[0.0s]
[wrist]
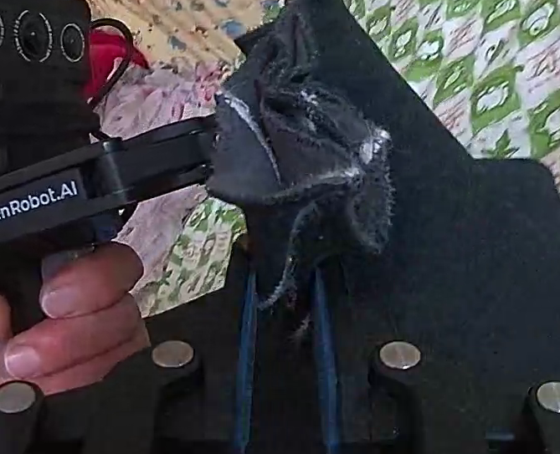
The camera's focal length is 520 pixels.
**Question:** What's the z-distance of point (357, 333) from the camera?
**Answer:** about 92 mm

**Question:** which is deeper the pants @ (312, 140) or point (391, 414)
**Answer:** the pants @ (312, 140)

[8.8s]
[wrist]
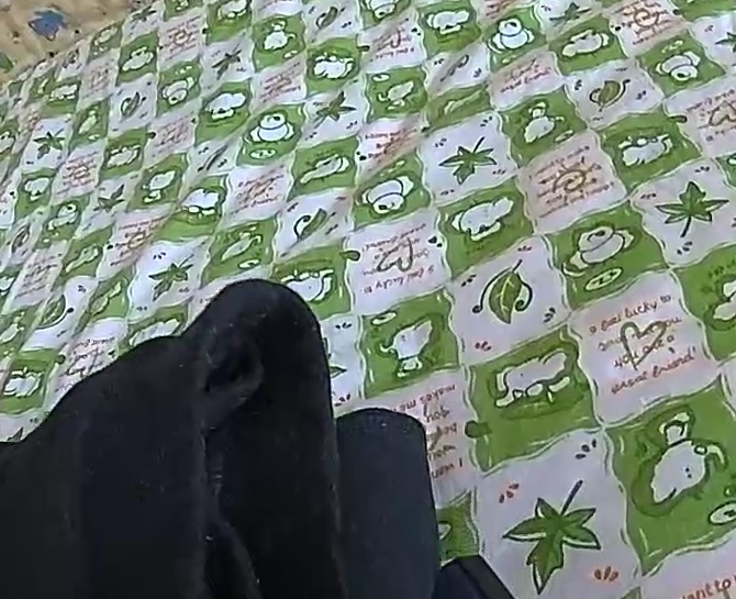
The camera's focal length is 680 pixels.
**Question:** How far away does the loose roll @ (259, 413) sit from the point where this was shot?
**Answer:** about 149 mm

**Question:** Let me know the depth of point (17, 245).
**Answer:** about 427 mm

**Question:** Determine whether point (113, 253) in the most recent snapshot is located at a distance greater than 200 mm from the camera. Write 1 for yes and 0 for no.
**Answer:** 1

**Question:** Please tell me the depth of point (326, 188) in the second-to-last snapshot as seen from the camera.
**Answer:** about 105 mm

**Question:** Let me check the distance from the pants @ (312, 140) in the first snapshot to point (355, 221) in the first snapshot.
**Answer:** about 19 mm

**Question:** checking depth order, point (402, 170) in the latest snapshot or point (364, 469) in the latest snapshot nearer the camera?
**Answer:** point (364, 469) in the latest snapshot

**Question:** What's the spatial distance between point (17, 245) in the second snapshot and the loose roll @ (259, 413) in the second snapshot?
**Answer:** about 360 mm

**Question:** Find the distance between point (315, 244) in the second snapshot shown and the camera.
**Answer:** about 311 mm

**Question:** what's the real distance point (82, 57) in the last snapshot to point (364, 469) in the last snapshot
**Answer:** about 484 mm

